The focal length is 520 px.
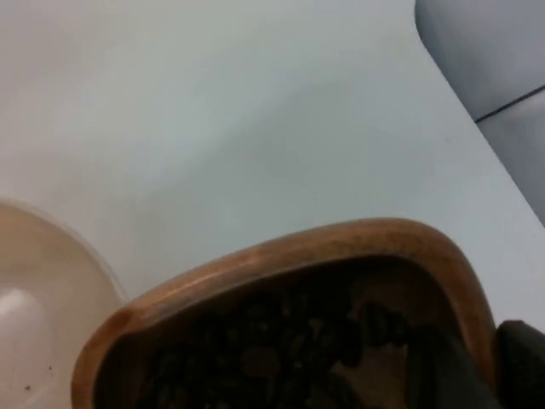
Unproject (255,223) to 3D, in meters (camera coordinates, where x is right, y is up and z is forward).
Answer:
(-0.012, -0.003, 0.372)

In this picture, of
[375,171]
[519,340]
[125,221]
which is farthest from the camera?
[375,171]

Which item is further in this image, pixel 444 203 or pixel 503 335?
pixel 444 203

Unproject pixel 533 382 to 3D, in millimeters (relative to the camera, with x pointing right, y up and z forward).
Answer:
(52, -33, 105)

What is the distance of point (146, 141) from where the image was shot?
1.184 feet

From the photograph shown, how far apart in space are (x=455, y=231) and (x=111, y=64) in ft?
0.939

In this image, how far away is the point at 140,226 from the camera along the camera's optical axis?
0.352 metres

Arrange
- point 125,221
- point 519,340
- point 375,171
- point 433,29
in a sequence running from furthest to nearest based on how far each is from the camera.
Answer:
point 433,29, point 375,171, point 125,221, point 519,340

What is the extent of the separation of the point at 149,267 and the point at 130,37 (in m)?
0.163

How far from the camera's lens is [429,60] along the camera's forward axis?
16.91 inches

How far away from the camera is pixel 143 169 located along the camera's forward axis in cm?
35.8

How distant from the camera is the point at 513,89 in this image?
413mm

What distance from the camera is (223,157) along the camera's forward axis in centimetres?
37.3

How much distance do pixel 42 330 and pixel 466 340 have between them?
281 millimetres

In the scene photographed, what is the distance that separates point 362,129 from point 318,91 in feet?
0.148

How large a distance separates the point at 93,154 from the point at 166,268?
91mm

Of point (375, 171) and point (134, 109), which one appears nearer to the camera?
point (134, 109)

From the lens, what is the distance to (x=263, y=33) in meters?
0.394

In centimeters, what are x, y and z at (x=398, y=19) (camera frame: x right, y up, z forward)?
(10.3, 16.3, 42.6)

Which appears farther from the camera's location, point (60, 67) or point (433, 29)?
point (433, 29)

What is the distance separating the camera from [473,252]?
1.360 feet

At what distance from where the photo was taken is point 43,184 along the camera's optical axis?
1.110 feet

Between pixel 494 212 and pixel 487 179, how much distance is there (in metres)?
0.028
